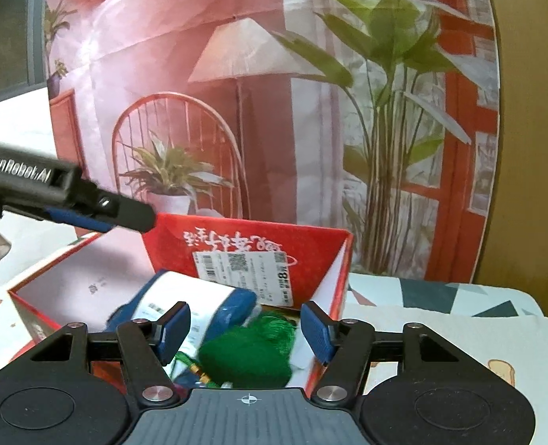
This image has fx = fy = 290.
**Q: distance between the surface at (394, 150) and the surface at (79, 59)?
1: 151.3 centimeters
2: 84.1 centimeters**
2: 84.1 centimeters

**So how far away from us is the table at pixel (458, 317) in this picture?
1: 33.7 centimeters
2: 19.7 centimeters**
1: 33.7 centimeters

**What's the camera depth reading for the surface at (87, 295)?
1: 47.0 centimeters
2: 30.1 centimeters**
2: 30.1 centimeters

